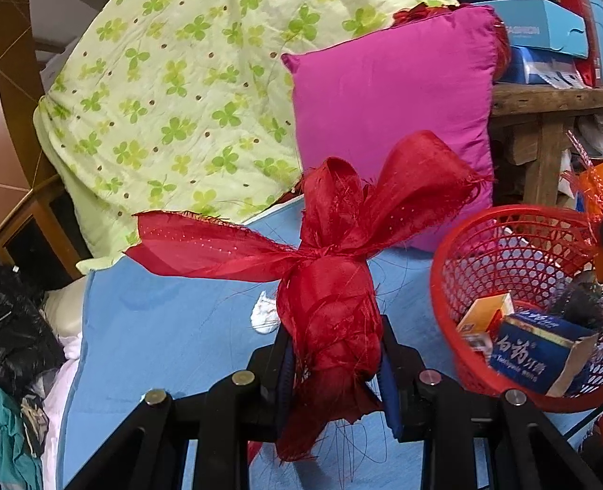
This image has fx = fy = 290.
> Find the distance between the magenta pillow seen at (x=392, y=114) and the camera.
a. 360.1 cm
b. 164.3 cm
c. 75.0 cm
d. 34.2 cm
d
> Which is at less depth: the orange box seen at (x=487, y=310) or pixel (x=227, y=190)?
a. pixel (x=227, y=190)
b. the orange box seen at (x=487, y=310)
b
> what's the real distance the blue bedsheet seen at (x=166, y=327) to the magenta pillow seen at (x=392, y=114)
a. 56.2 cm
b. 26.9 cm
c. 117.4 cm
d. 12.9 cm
a
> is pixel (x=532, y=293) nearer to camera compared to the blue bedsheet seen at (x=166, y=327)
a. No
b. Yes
b
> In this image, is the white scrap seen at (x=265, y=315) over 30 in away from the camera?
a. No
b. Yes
a
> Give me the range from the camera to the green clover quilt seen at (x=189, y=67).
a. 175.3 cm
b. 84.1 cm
b
